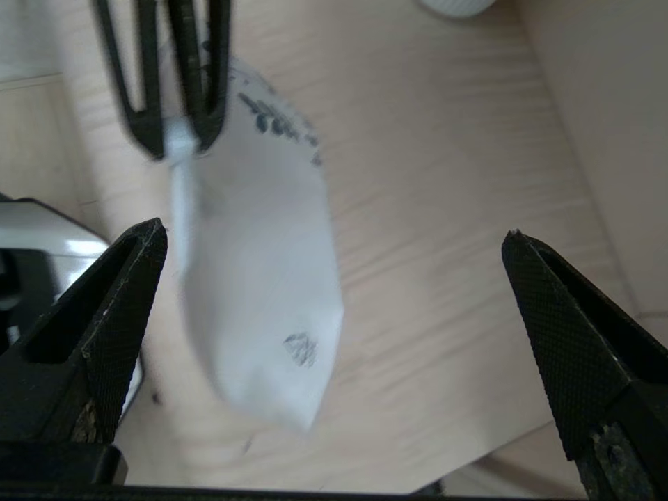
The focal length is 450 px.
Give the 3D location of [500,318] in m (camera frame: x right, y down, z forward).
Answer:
(0.115, 0.047, 0.322)

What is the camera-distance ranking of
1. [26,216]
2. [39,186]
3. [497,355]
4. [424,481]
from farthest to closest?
[39,186] → [26,216] → [497,355] → [424,481]

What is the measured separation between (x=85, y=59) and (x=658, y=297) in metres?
0.441

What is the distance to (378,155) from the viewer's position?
0.329 meters

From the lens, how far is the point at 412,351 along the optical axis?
0.297 m

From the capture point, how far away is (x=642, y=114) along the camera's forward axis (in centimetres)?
32.8

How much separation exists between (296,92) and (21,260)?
0.657 metres

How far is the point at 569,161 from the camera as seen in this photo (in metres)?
0.380

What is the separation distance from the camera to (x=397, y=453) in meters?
0.277

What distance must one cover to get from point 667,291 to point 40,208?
0.862 metres

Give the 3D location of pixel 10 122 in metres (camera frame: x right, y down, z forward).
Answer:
(-0.773, -0.306, 1.010)

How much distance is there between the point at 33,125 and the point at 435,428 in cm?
115.4

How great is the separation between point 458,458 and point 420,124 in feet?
0.765

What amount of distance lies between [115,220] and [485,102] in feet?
0.961

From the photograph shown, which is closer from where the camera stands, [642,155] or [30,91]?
[642,155]

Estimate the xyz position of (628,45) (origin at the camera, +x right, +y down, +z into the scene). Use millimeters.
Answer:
(202, -141, 323)

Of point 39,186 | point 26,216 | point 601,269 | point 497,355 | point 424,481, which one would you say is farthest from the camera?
point 39,186

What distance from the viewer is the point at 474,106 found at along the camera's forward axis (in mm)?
364

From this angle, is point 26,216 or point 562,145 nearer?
point 562,145

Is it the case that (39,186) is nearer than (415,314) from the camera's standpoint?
No

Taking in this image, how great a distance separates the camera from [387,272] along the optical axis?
307mm

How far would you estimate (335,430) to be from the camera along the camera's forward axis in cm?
27.0

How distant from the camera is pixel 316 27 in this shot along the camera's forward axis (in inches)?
13.25
